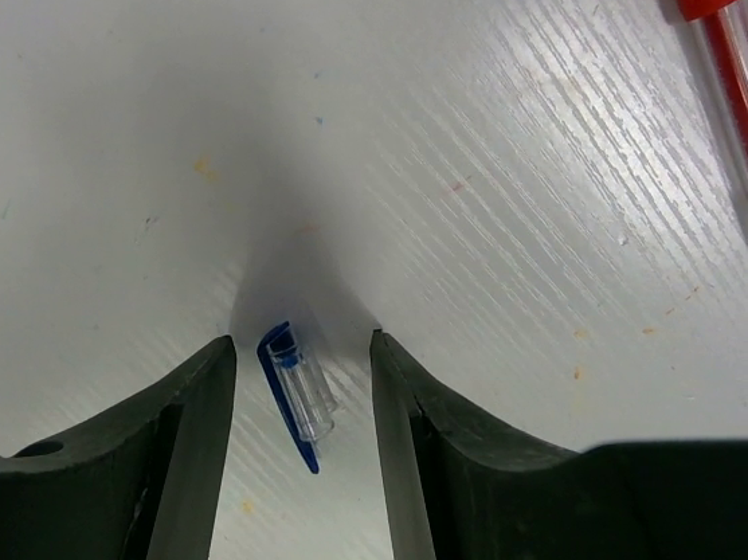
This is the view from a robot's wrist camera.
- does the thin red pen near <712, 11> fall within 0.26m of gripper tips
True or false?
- true
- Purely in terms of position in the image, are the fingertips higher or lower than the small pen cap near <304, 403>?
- higher
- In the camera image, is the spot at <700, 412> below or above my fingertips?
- below
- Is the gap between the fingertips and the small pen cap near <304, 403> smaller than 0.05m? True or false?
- true
